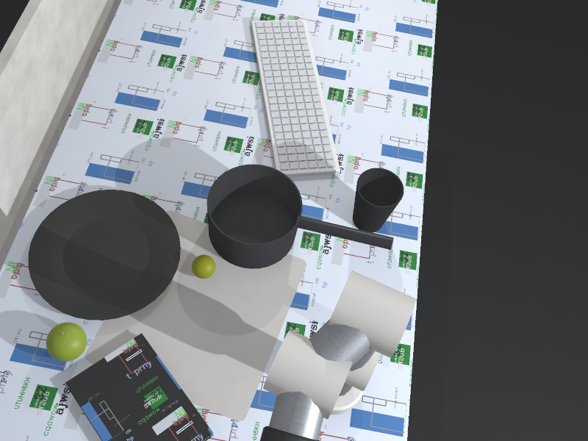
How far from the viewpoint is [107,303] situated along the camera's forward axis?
1134mm

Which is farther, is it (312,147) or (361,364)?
(312,147)

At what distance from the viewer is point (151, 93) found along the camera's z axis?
1.397m

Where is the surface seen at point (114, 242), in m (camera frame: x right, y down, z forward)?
(-0.328, 0.041, 1.202)

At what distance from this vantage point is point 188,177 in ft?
4.258

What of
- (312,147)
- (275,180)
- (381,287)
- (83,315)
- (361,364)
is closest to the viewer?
(381,287)

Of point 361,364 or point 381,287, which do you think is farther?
point 361,364

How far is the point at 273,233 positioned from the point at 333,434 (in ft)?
1.256

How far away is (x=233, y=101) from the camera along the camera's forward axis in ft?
4.627

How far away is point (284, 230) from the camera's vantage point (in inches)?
49.37

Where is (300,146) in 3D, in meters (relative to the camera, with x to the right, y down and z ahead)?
(0.013, -0.151, 1.345)

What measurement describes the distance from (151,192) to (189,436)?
474 mm

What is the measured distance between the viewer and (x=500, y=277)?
7.327ft

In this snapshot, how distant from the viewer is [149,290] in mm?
1152

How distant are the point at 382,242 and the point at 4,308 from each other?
65.4 cm

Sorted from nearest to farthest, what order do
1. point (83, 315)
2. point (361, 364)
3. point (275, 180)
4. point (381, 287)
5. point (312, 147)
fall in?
1. point (381, 287)
2. point (361, 364)
3. point (83, 315)
4. point (275, 180)
5. point (312, 147)

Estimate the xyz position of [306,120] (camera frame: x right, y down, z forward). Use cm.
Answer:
(2.5, -21.0, 138.3)

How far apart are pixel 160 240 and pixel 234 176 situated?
0.179 metres

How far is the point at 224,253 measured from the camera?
3.906 ft

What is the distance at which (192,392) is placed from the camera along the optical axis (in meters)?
1.081

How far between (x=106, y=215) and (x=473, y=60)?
1.998 metres

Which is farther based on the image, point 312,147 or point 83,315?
point 312,147

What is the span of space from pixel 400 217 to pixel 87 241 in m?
0.595
